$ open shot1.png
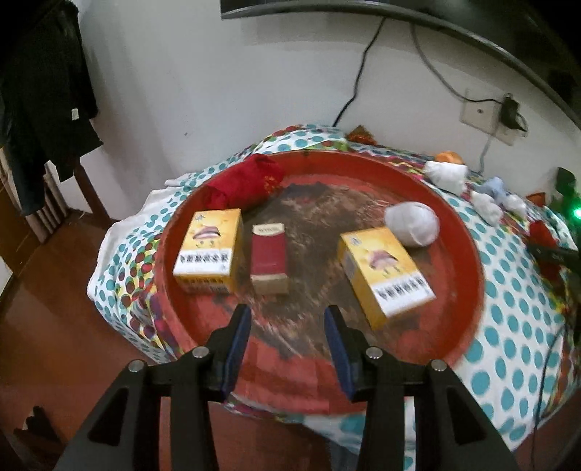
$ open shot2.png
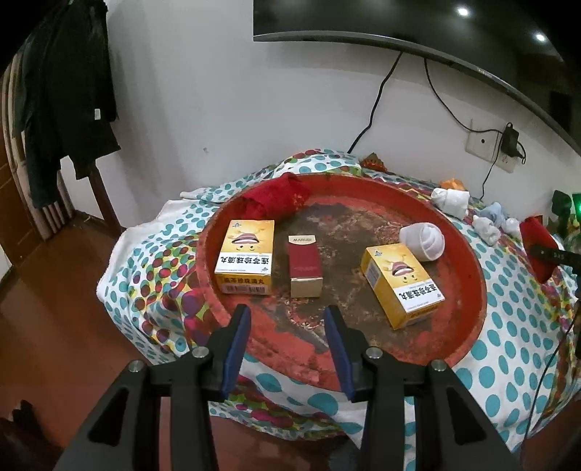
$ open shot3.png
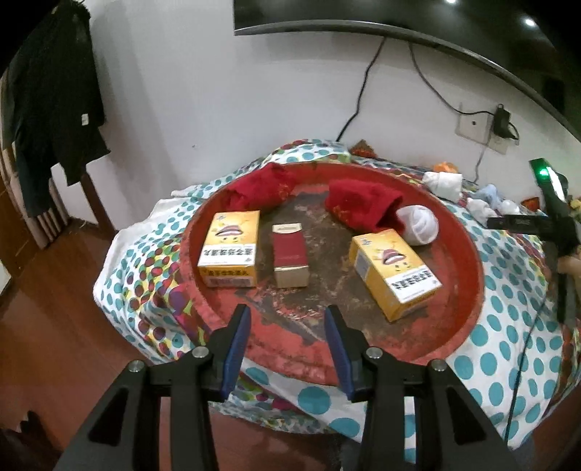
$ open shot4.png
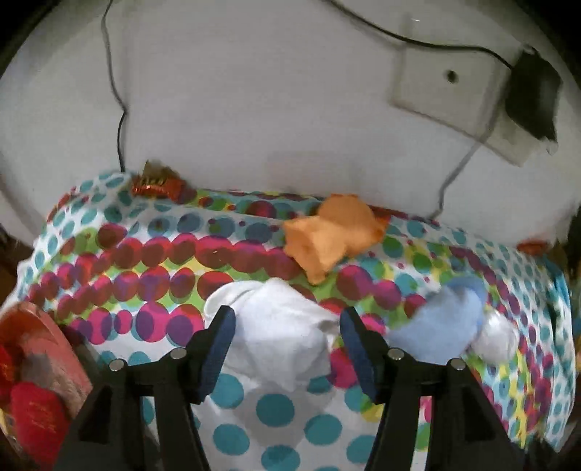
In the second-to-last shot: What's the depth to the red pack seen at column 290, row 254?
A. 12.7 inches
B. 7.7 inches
B
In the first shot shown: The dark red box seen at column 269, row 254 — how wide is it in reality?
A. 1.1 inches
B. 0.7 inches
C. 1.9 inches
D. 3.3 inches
A
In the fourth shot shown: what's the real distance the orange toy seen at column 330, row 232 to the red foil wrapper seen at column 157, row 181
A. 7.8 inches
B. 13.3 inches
A
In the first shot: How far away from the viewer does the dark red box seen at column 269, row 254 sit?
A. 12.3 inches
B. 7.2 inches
B
